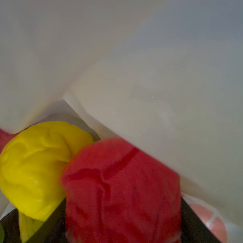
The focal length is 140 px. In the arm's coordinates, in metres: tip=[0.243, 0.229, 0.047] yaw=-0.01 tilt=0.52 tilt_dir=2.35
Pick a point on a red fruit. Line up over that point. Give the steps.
Red fruit: pixel (123, 174)
Where the gripper would land: (122, 195)
Error right in the image ≈ 0.008 m
Error up in the image ≈ 0.024 m
Image right, in the arm's axes = (cos(yaw), sin(yaw)) = (cos(-0.01), sin(-0.01)) = (1.000, -0.010)
Image up, in the arm's axes = (-sin(yaw), cos(yaw)) = (0.010, 1.000)
Move = error right × image right + error up × image up = 0.008 × (1.000, -0.010) + 0.024 × (0.010, 1.000) = (0.008, 0.024) m
New position = tip + move = (0.243, 0.229) + (0.008, 0.024) = (0.251, 0.253) m
Length of the move = √(0.008² + 0.024²) = 0.025 m
Lined up before moving (within 0.02 m)? 0.025 ≥ 0.02, so no
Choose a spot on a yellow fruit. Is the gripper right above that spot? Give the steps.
Yellow fruit: pixel (34, 168)
Where the gripper would land: (122, 195)
Error right in the image ≈ -0.047 m
Error up in the image ≈ 0.023 m
Image right, in the arm's axes = (cos(yaw), sin(yaw)) = (cos(-0.01), sin(-0.01)) = (1.000, -0.010)
Image up, in the arm's axes = (-sin(yaw), cos(yaw)) = (0.010, 1.000)
Move = error right × image right + error up × image up = -0.047 × (1.000, -0.010) + 0.023 × (0.010, 1.000) = (-0.047, 0.023) m
New position = tip + move = (0.243, 0.229) + (-0.047, 0.023) = (0.196, 0.252) m
Length of the move = √((-0.047)² + 0.023²) = 0.052 m
Lined up (within 0.02 m)? 0.052 ≥ 0.02, so no
